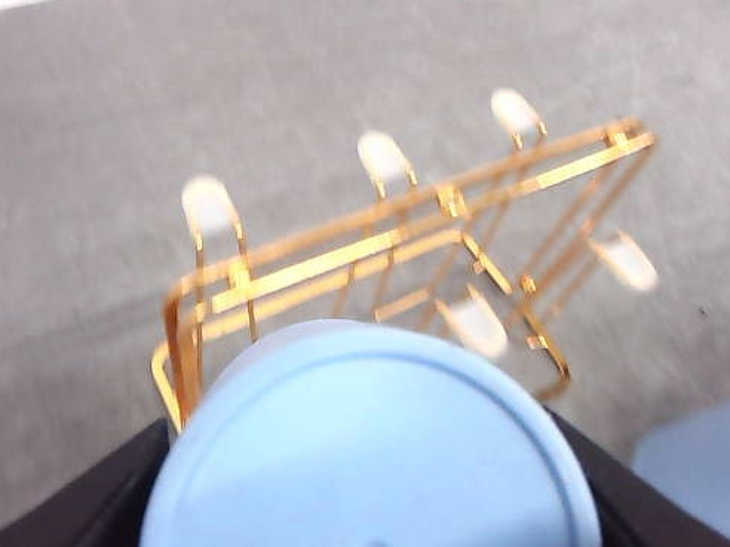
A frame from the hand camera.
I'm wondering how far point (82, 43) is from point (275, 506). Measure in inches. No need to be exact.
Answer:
21 inches.
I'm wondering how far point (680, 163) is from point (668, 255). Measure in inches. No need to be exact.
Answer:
4 inches.
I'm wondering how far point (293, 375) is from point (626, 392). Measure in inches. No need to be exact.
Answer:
16 inches.
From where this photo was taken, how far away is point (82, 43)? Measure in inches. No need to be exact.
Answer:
21 inches.
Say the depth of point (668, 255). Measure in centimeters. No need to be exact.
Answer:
50 centimeters.
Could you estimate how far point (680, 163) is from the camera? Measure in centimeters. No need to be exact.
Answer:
56 centimeters.
